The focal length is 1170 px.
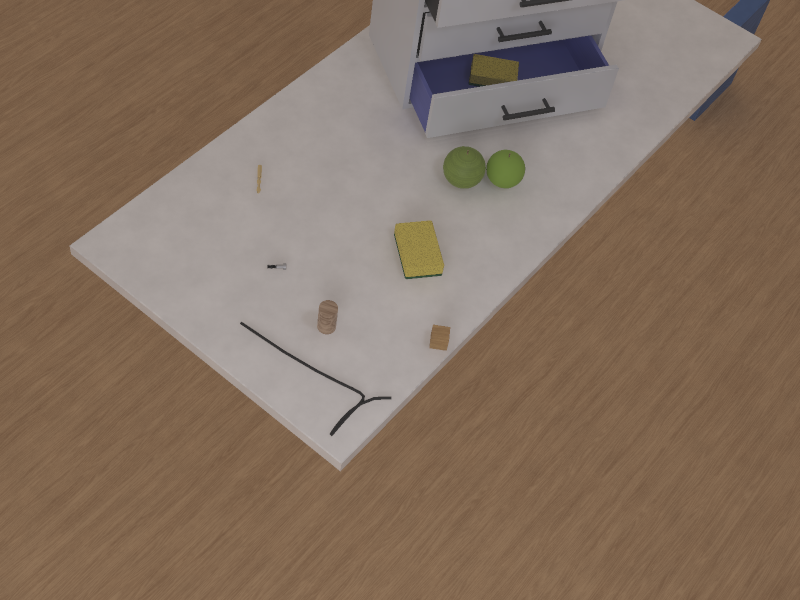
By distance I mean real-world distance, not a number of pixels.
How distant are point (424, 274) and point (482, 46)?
1.638 feet

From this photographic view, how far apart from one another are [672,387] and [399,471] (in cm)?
81.2

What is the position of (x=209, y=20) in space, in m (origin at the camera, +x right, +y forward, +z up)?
(-0.628, 3.861, 0.922)

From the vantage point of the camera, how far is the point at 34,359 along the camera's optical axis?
3050 mm

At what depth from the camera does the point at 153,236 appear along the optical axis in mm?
2160

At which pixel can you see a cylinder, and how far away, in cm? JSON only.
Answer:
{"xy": [327, 317], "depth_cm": 203.4}

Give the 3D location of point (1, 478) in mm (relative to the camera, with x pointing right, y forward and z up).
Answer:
(-970, 2849, -435)

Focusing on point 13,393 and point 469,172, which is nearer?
point 469,172

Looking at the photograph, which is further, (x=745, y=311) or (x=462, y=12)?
(x=745, y=311)

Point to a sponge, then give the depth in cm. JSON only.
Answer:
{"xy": [418, 249], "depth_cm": 217.0}

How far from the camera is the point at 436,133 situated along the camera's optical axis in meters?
2.357

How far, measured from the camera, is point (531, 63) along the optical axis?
8.267 feet

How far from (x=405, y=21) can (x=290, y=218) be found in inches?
17.77

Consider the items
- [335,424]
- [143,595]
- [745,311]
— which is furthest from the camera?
[745,311]

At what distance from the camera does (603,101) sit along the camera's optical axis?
2450 mm

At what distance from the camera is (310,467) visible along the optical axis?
2.957 metres

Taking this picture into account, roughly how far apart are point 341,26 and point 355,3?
0.129m

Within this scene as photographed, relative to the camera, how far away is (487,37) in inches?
90.95

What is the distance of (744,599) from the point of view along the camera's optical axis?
2877 mm
